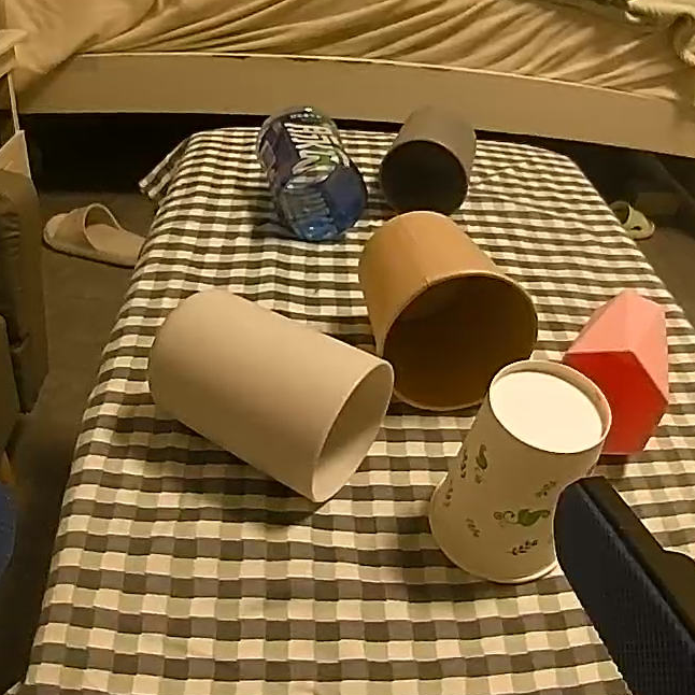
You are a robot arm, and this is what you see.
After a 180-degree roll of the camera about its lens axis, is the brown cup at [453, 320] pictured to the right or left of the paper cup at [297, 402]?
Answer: Left
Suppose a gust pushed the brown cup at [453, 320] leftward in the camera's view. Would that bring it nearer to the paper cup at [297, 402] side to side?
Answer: Yes
